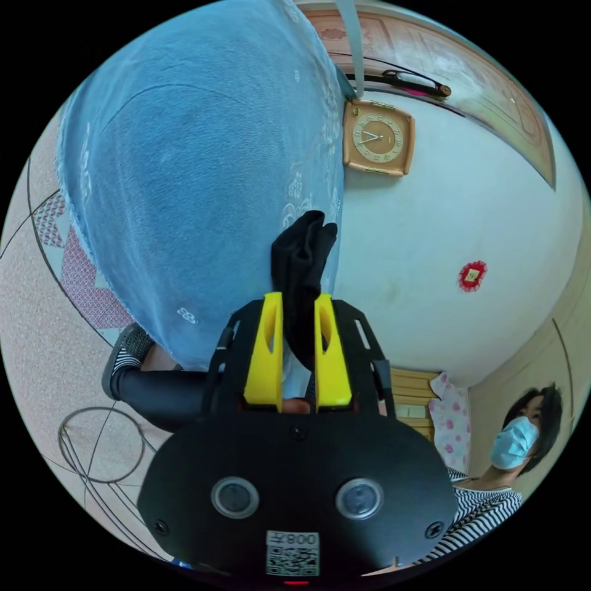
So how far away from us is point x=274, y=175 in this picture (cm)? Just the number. 21.6
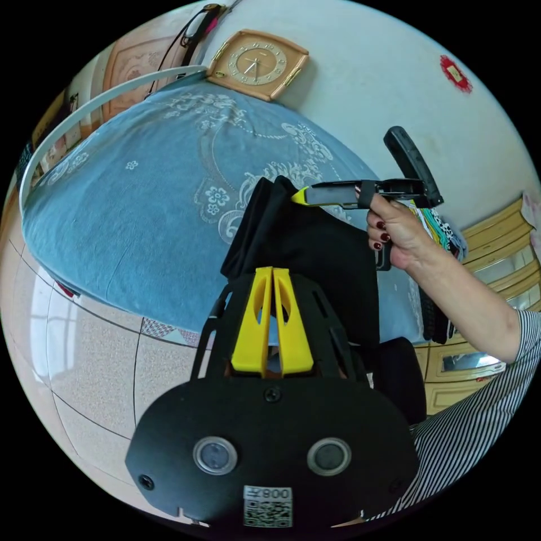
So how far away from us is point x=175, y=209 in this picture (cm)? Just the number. 27.0
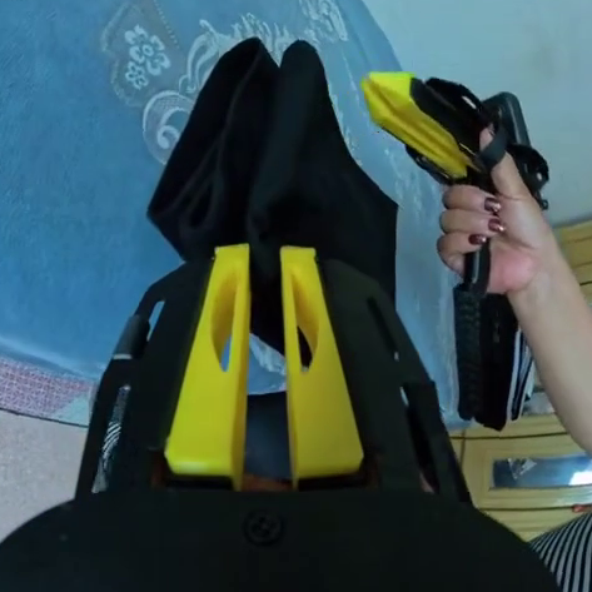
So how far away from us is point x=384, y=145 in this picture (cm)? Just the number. 89.4
